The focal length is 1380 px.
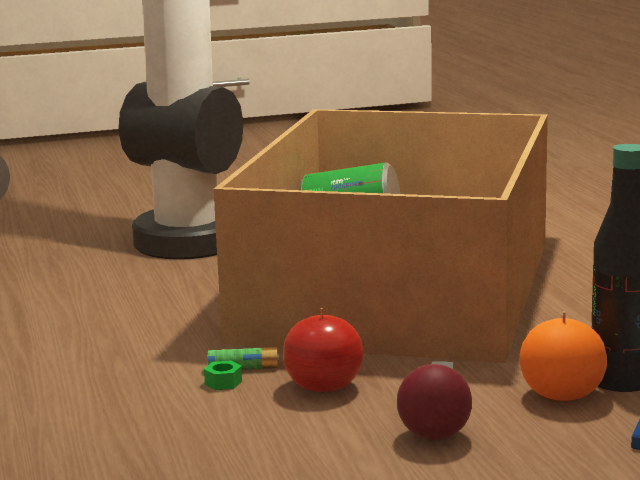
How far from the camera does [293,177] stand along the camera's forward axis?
167.9 centimetres

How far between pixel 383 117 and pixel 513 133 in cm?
16.6

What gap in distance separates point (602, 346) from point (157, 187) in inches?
27.40

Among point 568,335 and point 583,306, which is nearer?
point 568,335

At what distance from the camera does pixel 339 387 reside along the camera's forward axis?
131.7 cm

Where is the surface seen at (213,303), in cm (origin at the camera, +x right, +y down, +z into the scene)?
(-12.2, 7.3, 158.6)

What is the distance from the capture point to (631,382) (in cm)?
130.8

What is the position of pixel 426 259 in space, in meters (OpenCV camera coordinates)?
(0.106, 0.019, 1.377)

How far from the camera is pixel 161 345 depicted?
1.464 metres

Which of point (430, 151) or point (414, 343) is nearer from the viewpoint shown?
point (414, 343)

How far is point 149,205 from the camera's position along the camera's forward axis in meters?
1.999

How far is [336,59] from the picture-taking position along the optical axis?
250.7cm

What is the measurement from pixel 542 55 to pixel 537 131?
154.4cm

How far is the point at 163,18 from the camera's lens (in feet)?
5.546

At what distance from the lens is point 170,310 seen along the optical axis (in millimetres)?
1568

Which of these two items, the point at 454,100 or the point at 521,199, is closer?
the point at 521,199

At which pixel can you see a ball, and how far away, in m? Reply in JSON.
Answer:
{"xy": [434, 401], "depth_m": 1.187}

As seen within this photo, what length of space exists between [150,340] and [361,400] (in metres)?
0.281
